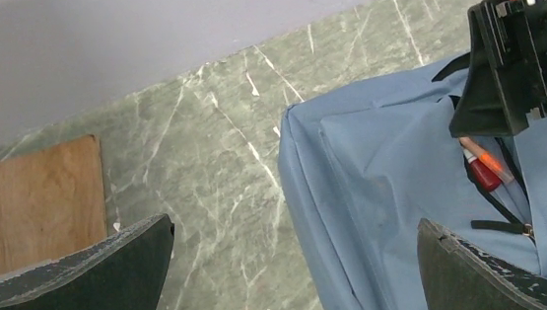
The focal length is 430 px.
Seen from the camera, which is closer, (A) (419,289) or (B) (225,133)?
(A) (419,289)

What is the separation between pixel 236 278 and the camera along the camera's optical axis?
1.539 feet

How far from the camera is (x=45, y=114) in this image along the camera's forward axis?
0.63 metres

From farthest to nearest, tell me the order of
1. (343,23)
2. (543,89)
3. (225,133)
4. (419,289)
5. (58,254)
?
(343,23)
(225,133)
(58,254)
(419,289)
(543,89)

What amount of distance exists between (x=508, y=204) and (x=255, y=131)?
32.0 cm

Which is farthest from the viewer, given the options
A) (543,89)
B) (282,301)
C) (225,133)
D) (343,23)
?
(343,23)

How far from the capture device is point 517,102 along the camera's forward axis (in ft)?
0.99

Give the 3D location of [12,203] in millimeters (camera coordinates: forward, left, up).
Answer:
(560, 328, -62)

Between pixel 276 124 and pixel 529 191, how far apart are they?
0.32m

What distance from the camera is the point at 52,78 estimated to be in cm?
59.2

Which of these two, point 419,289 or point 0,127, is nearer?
point 419,289

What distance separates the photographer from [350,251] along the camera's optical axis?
1.228 feet

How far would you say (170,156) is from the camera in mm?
576

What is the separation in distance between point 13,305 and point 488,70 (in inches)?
13.03

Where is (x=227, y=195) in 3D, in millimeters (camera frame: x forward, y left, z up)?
(529, 56, -51)

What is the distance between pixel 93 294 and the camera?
9.9cm

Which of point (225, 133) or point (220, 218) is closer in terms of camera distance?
point (220, 218)

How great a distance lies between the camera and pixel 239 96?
2.022ft

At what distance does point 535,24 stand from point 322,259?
9.64 inches

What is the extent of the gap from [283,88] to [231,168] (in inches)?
5.67

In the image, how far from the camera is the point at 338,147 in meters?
0.43

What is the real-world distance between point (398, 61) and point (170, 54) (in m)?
0.33

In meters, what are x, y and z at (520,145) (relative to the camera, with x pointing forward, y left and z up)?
(0.433, -0.264, 0.010)
